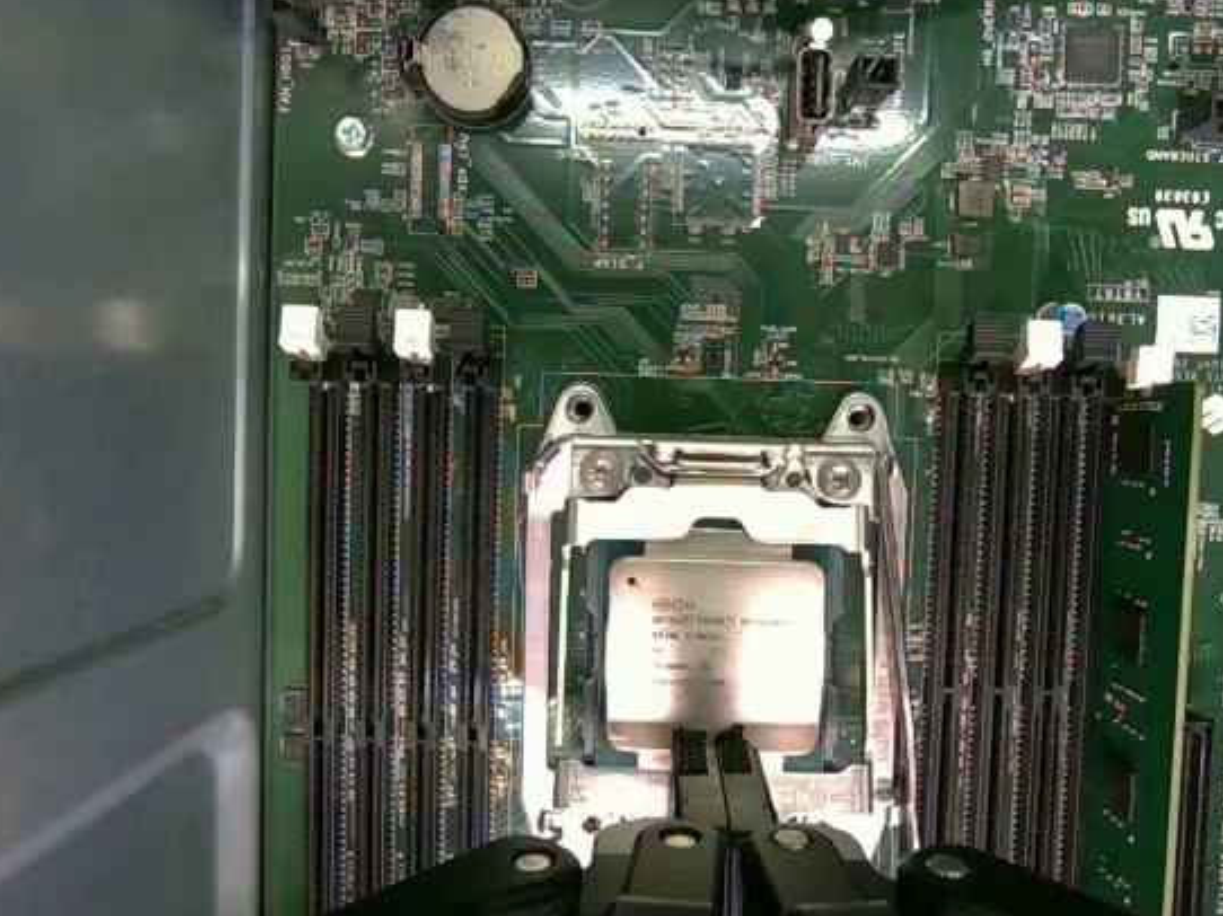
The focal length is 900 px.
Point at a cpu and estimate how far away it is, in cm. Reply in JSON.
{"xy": [709, 641], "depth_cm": 17.6}
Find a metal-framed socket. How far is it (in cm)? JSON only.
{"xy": [553, 655], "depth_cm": 18.2}
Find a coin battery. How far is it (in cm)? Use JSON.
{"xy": [470, 62], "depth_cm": 17.3}
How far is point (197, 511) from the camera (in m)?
0.160
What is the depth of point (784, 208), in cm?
18.1
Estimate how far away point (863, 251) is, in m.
0.182
